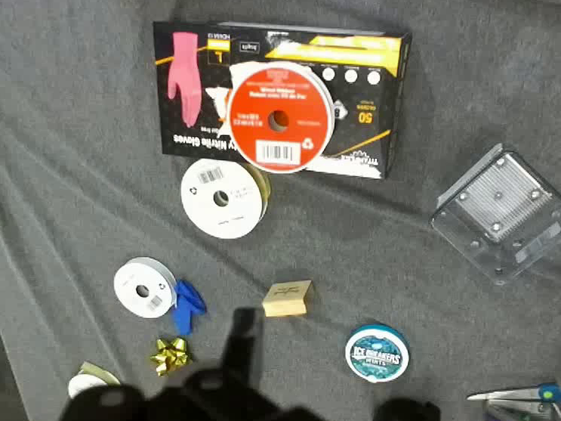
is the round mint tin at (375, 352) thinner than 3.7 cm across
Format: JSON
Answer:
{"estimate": false}
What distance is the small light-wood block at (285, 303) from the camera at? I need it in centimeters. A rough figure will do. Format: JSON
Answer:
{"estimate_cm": 65}
